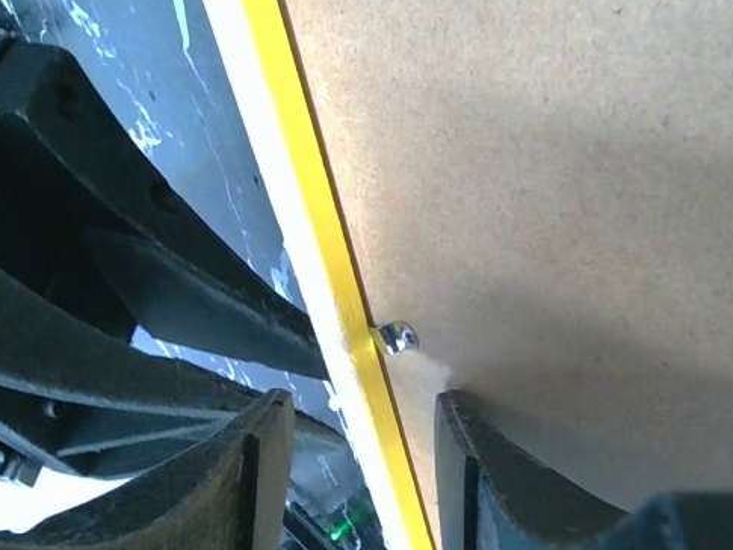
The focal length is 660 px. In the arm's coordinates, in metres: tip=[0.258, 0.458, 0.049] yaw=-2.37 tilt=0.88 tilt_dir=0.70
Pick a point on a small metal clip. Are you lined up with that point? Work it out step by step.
Small metal clip: pixel (399, 336)
Spot straight below the gripper: (416, 366)
Offset right in the picture ~ -0.005 m
Offset up in the picture ~ 0.008 m
Picture right, in the arm's axes = (cos(yaw), sin(yaw)) = (cos(-2.37), sin(-2.37)) = (-0.717, -0.697)
Picture up, in the arm's axes = (-sin(yaw), cos(yaw)) = (0.697, -0.717)
Move = offset right * picture right + offset up * picture up = -0.005 * (-0.717, -0.697) + 0.008 * (0.697, -0.717) = (0.009, -0.002) m
Target = tip + move = (0.258, 0.458) + (0.009, -0.002) = (0.267, 0.456) m
Length of the move = sqrt(0.009**2 + (-0.002)**2) = 0.009 m
Lined up (within 0.02 m)? 0.009 < 0.02, so yes
